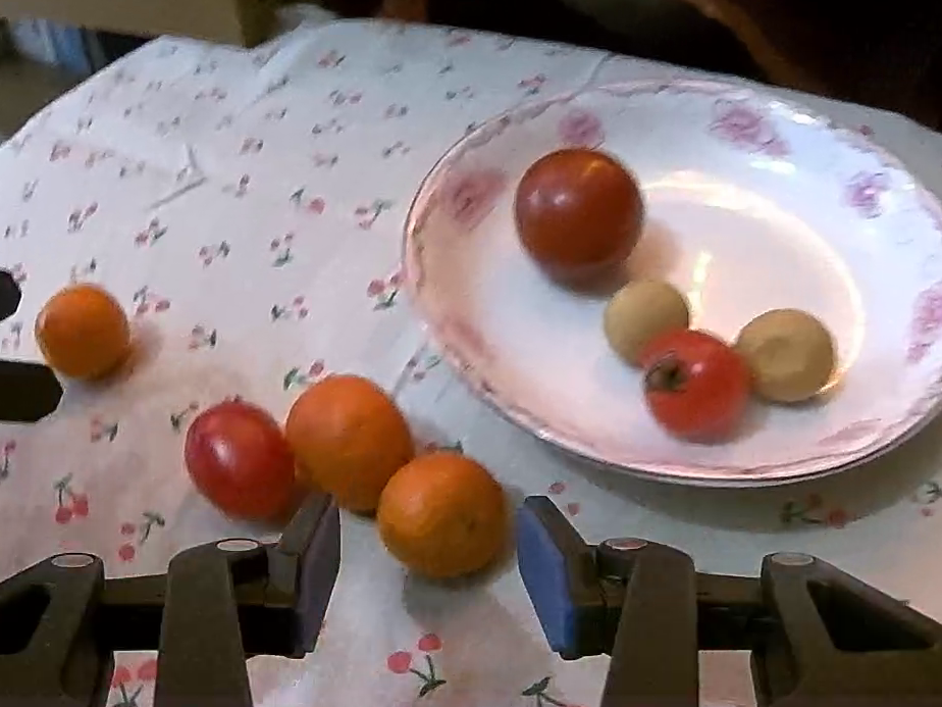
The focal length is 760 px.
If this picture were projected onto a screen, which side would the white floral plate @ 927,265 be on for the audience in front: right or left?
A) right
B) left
A)
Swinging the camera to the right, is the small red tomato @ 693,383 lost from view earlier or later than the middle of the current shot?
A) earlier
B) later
B)
